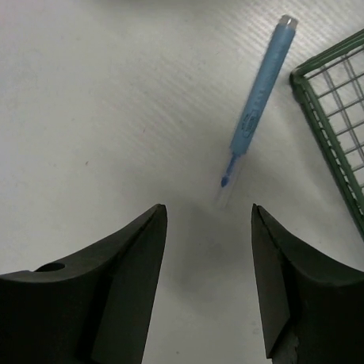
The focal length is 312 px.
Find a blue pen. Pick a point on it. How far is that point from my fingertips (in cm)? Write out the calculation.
Where the fingertips would meet: at (208, 212), depth ≈ 14.9 cm
Blue pen: at (257, 102), depth ≈ 18.7 cm
Ahead = object depth - fingertip depth = 18.7 - 14.9 = 3.8 cm
Right of the fingertips ≈ 2.8 cm
Down from the fingertips ≈ -6.2 cm
Straight-line distance = √(ahead² + right² + down²) = √(3.8² + 2.8² + (-6.2)²) = 7.8 cm
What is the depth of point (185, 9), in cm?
17.8
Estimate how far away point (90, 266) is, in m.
0.076
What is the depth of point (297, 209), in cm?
20.8
